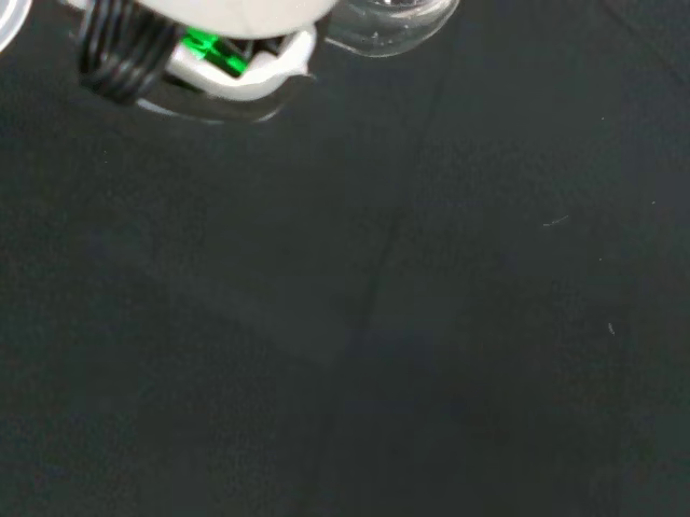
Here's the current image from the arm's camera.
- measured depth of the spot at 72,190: 0.304 m.
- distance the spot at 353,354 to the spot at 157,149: 0.150 m.
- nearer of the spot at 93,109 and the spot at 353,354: The spot at 93,109.
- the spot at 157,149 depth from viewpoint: 0.331 m.
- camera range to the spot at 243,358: 0.331 m.
